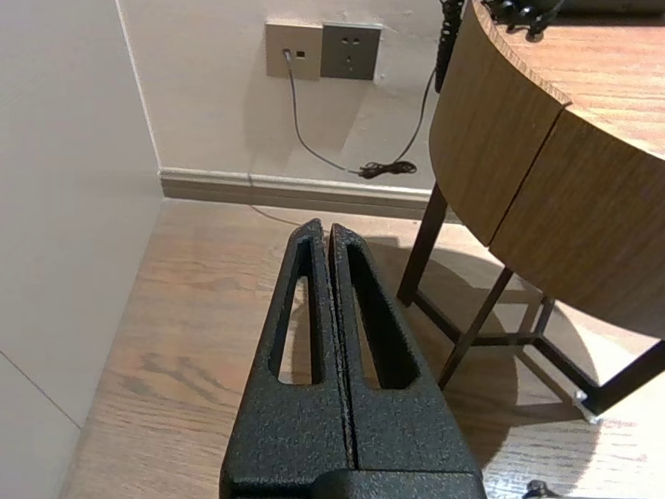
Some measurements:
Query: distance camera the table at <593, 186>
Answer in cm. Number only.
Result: 35.9
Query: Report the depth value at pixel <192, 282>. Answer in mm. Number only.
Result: 1029
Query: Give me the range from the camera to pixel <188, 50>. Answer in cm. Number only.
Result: 92.8
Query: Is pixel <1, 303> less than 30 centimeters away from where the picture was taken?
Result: No
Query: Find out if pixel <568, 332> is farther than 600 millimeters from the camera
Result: Yes
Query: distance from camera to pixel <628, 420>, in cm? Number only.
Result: 90.0
